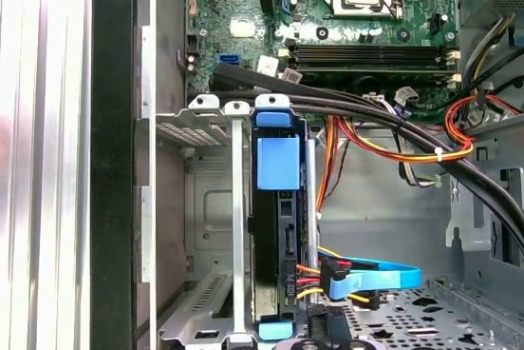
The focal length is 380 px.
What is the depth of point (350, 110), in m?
0.270
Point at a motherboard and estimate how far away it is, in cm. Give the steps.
Location: (355, 15)
Edge pixels: (187, 30), (456, 30)
Apparent span = 456 - 187 = 269 px
Actual span ~ 24.3 cm
Depth = focal length * actual span / apparent span = 380 * 24.3 / 269 = 34.3 cm
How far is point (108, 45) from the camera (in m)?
0.168
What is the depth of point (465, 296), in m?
0.320
